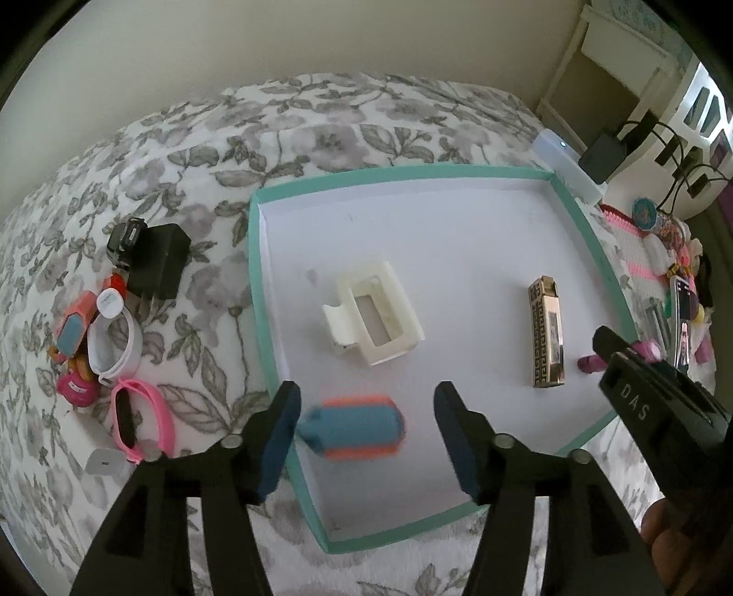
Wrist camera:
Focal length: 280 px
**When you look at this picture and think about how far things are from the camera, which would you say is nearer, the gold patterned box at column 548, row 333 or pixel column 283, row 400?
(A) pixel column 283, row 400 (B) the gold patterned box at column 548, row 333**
A

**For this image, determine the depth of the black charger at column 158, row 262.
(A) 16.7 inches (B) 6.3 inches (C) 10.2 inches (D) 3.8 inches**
B

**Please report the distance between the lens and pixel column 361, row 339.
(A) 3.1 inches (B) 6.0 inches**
B

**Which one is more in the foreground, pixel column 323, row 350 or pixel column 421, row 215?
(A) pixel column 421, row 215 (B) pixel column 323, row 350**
B

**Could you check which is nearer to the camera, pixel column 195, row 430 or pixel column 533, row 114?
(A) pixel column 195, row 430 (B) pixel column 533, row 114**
A

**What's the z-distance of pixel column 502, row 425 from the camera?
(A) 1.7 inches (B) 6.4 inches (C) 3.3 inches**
B

